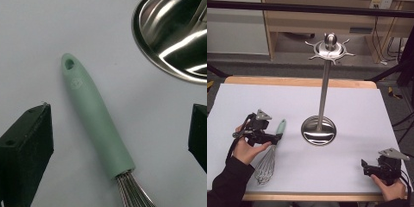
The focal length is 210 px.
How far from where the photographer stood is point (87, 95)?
0.178 metres

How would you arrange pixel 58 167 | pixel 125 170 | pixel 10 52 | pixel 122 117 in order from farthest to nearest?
pixel 10 52 > pixel 122 117 > pixel 58 167 > pixel 125 170

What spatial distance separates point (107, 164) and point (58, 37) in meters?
0.150

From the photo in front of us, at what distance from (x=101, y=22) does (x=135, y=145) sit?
0.483ft

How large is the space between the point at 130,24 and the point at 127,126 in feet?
0.409

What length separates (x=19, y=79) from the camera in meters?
0.209

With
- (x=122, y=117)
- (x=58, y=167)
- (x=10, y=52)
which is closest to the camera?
(x=58, y=167)

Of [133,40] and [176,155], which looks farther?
[133,40]

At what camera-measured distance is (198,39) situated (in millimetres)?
230

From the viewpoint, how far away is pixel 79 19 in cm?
24.7

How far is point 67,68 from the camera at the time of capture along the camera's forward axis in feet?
0.665

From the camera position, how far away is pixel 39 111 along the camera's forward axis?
0.092 m

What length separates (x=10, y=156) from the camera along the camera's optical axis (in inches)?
2.60

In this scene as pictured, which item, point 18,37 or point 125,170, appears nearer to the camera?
point 125,170

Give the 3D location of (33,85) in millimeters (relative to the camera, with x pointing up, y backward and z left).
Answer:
(17, -207, 68)

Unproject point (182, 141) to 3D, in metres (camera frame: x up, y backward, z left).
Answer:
(-0.034, -0.189, -0.070)

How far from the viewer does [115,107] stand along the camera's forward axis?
201mm

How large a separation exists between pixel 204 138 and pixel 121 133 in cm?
10.3

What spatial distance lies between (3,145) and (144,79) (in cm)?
17.0

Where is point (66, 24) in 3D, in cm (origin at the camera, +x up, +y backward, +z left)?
(9.1, -24.3, 4.3)

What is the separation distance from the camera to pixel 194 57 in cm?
22.3

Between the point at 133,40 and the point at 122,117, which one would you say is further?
the point at 133,40

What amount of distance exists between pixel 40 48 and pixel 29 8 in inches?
2.50
